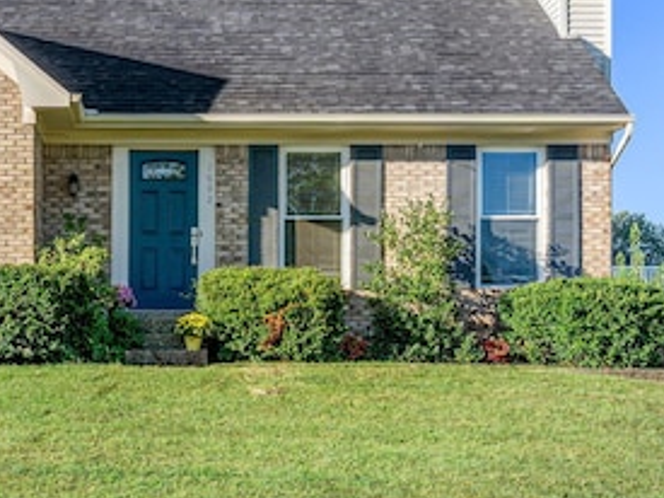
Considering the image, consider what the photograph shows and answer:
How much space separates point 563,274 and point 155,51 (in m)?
6.29

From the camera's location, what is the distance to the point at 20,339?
10827 millimetres

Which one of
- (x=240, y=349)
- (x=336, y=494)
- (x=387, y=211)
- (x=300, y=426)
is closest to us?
(x=336, y=494)

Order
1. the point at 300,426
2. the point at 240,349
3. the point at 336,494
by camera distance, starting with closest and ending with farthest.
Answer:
the point at 336,494 → the point at 300,426 → the point at 240,349

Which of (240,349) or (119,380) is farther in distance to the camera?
(240,349)

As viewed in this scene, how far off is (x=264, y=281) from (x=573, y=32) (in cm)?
662

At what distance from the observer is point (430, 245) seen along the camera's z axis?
558 inches

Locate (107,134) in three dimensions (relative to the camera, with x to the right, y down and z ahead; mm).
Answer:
(-2923, -1502, 13950)

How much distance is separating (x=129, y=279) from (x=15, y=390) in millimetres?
4869

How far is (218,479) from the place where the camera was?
6.99 meters

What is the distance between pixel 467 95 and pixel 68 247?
5.57 m

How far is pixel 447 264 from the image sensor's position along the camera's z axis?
14259 mm

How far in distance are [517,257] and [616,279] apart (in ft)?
5.35

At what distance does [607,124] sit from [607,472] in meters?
7.57

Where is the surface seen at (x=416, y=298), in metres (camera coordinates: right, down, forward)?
(1.03, 0.62, 13.99)

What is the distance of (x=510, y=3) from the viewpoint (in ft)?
56.1

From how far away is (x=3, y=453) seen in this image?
736 cm

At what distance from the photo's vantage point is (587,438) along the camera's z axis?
869 centimetres

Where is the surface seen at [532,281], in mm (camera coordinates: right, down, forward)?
(2548, 415, 14659)

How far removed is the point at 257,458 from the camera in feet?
25.0

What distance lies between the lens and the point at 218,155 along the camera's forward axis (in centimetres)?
1436

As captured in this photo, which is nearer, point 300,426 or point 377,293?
point 300,426

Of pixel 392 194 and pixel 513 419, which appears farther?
pixel 392 194
